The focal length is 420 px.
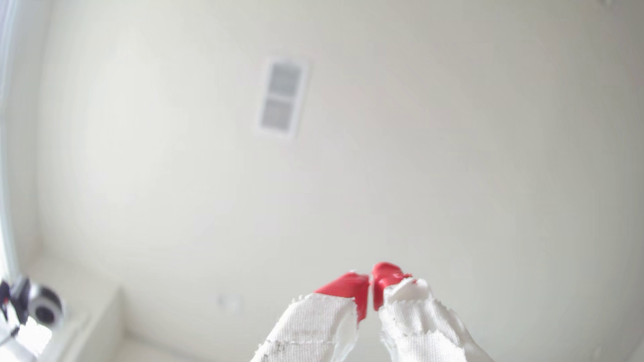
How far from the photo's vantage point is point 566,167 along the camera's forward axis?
0.755 metres

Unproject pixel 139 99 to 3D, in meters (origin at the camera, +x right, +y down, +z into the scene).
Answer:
(-0.420, -0.191, 0.763)

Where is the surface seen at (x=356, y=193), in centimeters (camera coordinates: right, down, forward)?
(3.6, 0.9, 81.0)

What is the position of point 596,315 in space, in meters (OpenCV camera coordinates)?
(0.731, 0.359, 0.892)

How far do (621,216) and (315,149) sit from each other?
29.69 inches

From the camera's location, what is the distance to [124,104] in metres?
0.768

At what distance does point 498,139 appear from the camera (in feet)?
2.455

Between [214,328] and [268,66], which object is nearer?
[268,66]

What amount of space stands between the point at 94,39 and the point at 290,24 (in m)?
0.464

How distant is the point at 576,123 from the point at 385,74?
41.5cm

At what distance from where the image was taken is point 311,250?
0.862 meters

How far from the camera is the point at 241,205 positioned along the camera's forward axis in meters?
0.838

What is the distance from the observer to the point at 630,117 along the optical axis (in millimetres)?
693

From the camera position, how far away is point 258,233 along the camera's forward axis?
0.859m

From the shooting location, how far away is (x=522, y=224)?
0.809 metres

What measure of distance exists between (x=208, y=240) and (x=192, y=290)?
0.159 metres

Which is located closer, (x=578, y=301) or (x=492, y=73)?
(x=492, y=73)

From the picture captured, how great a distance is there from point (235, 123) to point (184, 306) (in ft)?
1.640

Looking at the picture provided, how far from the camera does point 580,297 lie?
2.859 ft

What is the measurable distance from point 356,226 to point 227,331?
1.477ft

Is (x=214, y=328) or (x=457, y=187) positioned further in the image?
(x=214, y=328)
